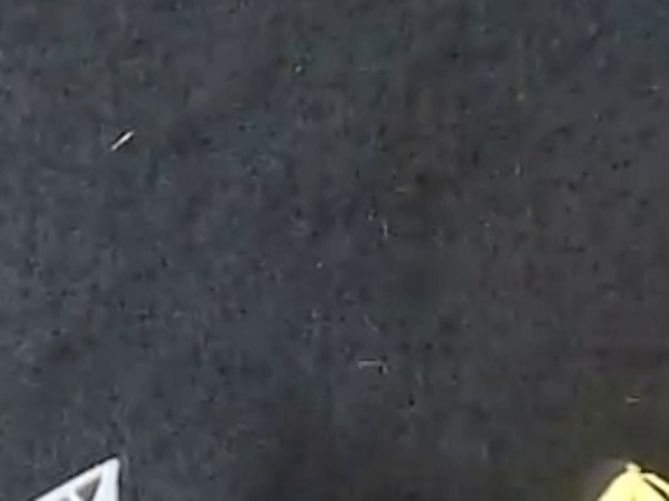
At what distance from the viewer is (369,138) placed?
0.539ft

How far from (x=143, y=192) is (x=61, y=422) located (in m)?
0.038

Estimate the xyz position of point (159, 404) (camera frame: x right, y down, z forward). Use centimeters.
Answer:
(-2.6, 2.3, 15.4)

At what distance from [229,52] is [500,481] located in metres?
0.077

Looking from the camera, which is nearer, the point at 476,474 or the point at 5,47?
the point at 476,474

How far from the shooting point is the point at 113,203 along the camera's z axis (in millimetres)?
163

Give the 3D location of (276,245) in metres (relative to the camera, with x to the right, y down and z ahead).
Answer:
(-0.009, -0.001, 0.160)

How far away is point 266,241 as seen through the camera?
160 mm

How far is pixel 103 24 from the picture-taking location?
172 mm

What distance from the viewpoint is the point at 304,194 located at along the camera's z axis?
0.532 feet

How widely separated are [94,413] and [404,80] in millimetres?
69

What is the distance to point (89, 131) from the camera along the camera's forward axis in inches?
6.55

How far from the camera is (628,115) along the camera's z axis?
16.4cm

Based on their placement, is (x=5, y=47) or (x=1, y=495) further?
(x=5, y=47)

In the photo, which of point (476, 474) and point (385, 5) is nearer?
point (476, 474)

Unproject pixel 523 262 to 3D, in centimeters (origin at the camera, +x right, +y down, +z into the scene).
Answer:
(2.7, 0.2, 15.8)

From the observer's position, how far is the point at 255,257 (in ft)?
0.524

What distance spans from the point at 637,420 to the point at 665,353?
10mm

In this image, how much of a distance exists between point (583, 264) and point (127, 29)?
3.13 inches

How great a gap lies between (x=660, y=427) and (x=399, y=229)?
0.045 metres

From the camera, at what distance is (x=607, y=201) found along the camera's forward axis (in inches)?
6.31
